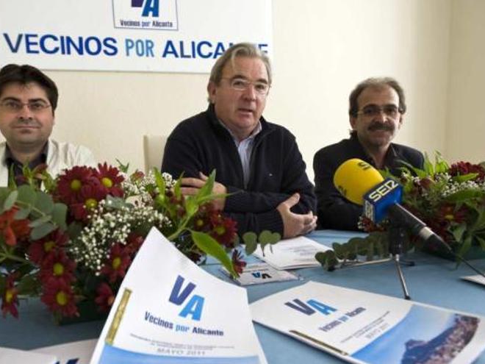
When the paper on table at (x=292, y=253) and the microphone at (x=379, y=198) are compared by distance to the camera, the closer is the microphone.
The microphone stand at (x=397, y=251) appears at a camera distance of seventy-nine centimetres.
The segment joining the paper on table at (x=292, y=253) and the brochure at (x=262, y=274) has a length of eighteen centimetres.
